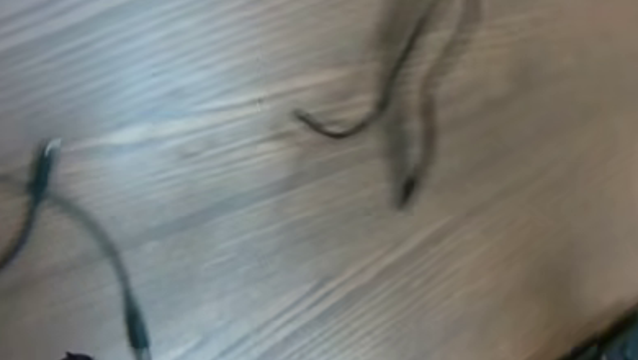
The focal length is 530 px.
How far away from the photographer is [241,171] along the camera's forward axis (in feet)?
1.366

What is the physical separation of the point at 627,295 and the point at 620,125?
0.658 feet

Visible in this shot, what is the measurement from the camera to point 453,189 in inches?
19.36

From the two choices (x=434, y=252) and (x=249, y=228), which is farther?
(x=434, y=252)

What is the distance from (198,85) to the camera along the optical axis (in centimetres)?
40.2

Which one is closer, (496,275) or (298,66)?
(298,66)

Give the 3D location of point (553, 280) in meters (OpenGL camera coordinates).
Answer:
(0.252, -0.108, -0.547)

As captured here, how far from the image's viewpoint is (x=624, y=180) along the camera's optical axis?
58.0cm

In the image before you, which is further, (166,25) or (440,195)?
(440,195)

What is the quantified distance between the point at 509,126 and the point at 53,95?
392 millimetres

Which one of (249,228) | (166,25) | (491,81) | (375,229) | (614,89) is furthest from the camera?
(614,89)

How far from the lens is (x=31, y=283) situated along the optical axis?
36.8cm

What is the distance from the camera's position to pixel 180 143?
39.9cm

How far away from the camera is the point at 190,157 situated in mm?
402

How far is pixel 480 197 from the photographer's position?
1.654ft

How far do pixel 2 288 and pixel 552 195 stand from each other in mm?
488

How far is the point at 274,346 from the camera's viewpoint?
0.433 meters

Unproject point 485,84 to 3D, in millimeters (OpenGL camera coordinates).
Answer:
(159, 91, -500)

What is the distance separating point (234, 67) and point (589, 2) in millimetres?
389

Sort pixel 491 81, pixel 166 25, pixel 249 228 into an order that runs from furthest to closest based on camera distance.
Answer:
pixel 491 81, pixel 249 228, pixel 166 25

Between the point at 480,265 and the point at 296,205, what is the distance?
20.1 centimetres

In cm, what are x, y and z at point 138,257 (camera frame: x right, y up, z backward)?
(-12.9, -5.6, -39.2)

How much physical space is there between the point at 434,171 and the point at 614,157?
243mm
